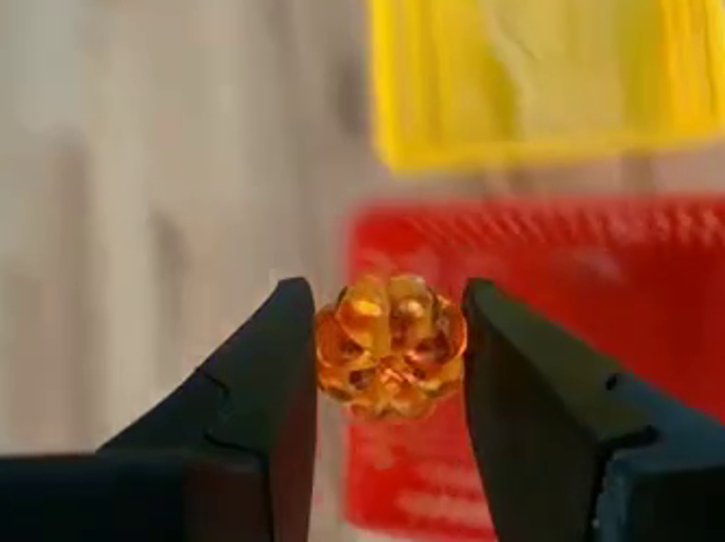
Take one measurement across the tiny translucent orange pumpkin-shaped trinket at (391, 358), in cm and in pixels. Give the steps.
Actual size ≈ 2.1 cm
Opposite edges: (391, 274), (391, 419)
Size in the image = 419 − 274 = 145 px
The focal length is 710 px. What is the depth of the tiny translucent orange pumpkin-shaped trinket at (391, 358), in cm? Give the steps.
Depth = focal length × actual size / size in the image = 710 × 2.1 / 145 = 10.3 cm
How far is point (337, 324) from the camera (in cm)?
9.9
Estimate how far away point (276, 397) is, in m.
0.069
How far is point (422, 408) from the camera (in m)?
0.102
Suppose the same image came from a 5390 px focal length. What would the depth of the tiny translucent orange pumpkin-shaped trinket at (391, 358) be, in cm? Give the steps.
Depth = focal length × actual size / size in the image = 5390 × 2.1 / 145 = 78.1 cm
